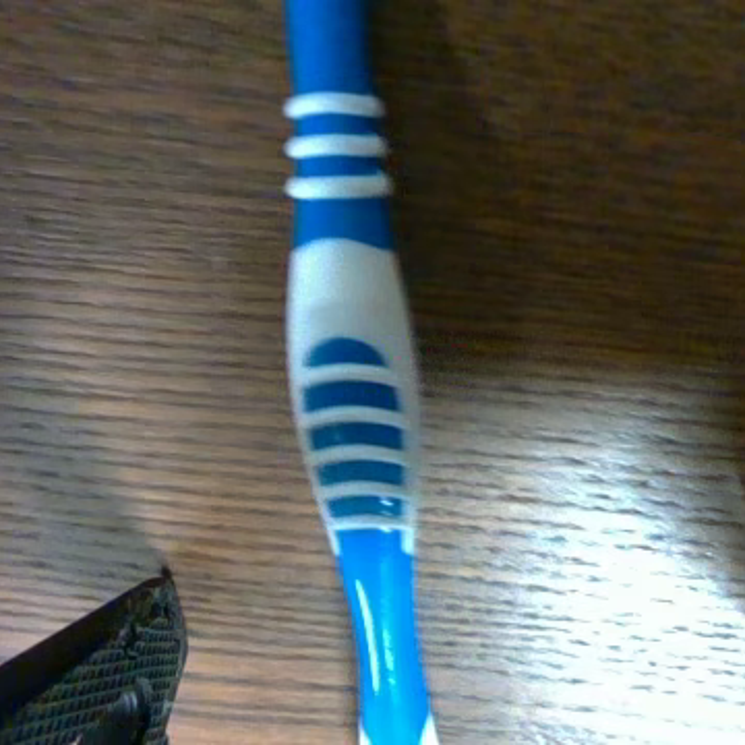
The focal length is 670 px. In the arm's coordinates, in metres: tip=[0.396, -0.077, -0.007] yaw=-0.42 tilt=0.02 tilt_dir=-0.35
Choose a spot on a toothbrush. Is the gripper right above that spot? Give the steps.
Toothbrush: at (348, 328)
Where the gripper would land: (468, 608)
Gap right in the image: about -0.012 m
Gap up in the image: about 0.047 m
Image right, in the arm's axes = (cos(yaw), sin(yaw)) = (cos(-0.42), sin(-0.42)) = (0.913, -0.408)
Image up, in the arm's axes = (-sin(yaw), cos(yaw)) = (0.408, 0.913)
Move = gap right * image right + gap up * image up = -0.012 * (0.913, -0.408) + 0.047 * (0.408, 0.913) = (0.008, 0.048) m
Target = tip + move = (0.396, -0.077) + (0.008, 0.048) = (0.404, -0.029) m
Length of the move = sqrt(0.008^2 + 0.048^2) = 0.049 m
Lined up (within 0.02 m)? 0.049 >= 0.02, so no
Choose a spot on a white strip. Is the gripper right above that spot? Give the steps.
White strip: at (307, 104)
Where the gripper would land: (468, 608)
Gap right in the image: about -0.016 m
Gap up in the image: about 0.067 m
Image right, in the arm's axes = (cos(yaw), sin(yaw)) = (cos(-0.42), sin(-0.42)) = (0.913, -0.408)
Image up, in the arm's axes = (-sin(yaw), cos(yaw)) = (0.408, 0.913)
Move = gap right * image right + gap up * image up = -0.016 * (0.913, -0.408) + 0.067 * (0.408, 0.913) = (0.013, 0.068) m
Target = tip + move = (0.396, -0.077) + (0.013, 0.068) = (0.409, -0.009) m
Length of the move = sqrt(0.013^2 + 0.068^2) = 0.069 m
Lined up (within 0.02 m)? 0.069 >= 0.02, so no
